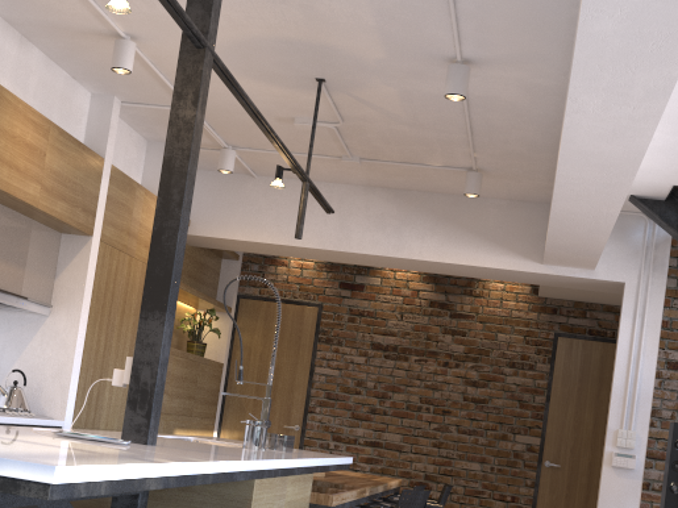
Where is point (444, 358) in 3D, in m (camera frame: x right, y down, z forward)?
(0.92, 0.92, 10.25)

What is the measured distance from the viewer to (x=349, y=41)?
560 cm

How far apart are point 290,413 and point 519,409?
200 cm

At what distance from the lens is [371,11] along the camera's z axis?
5174 mm

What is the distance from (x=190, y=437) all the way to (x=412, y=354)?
4689 millimetres

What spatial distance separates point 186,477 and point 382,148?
4610 mm

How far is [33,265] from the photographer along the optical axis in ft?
21.9

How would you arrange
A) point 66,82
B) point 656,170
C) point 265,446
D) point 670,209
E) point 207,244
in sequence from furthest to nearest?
1. point 207,244
2. point 670,209
3. point 656,170
4. point 66,82
5. point 265,446

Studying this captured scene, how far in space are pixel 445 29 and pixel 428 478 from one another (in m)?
5.64

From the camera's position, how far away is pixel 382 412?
10242 mm

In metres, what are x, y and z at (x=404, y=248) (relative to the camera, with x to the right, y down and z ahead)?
(0.48, -0.04, 8.67)

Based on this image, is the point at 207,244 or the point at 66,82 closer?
the point at 66,82

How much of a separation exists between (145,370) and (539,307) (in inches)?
262

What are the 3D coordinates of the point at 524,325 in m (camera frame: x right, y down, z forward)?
(1.60, 0.63, 10.19)

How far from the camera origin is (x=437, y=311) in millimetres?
10318

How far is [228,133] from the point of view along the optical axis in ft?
25.3

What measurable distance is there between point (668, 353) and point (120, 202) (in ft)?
12.9

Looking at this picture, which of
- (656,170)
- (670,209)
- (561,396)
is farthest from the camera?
(561,396)

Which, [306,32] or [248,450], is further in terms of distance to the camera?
[306,32]

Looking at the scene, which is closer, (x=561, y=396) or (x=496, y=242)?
(x=496, y=242)

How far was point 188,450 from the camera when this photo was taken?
13.1ft

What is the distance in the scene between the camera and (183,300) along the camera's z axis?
9865mm

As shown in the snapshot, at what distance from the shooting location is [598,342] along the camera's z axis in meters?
10.1
